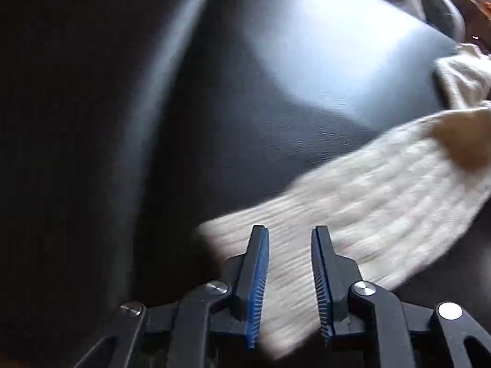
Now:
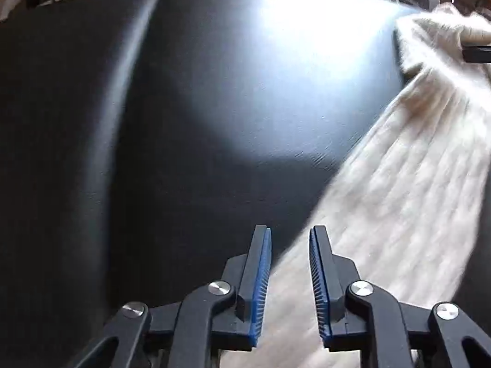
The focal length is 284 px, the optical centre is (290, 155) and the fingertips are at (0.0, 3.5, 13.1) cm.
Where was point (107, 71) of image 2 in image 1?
[172, 7]
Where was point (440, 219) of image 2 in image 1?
[433, 230]
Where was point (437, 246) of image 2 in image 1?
[425, 254]
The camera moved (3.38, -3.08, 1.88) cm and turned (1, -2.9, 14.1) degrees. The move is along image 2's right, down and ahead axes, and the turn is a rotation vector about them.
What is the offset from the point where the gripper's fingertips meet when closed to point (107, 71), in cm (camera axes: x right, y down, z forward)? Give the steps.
Same point in image 1: (172, 7)
Lens distortion: too large to triangulate
Depth by eye ≈ 22.5 cm
Right of the camera ≈ -17.8 cm
Down from the camera ≈ -8.1 cm
Offset = (right, down, depth) − fingertips = (-17.8, -8.1, 22.5) − (0.0, 3.5, 13.1) = (-17.8, -11.6, 9.4) cm
If I closed now, would that point be between the fingertips? no
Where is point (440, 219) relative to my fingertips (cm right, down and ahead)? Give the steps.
Same point in image 1: (433, 230)
Lens distortion: too large to triangulate
Depth by eye ≈ 19.5 cm
Right of the camera ≈ 11.7 cm
Down from the camera ≈ 5.0 cm
Offset = (right, down, depth) − fingertips = (11.7, 5.0, 19.5) − (0.0, 3.5, 13.1) = (11.7, 1.5, 6.4) cm
If I closed now, would that point be between the fingertips? no
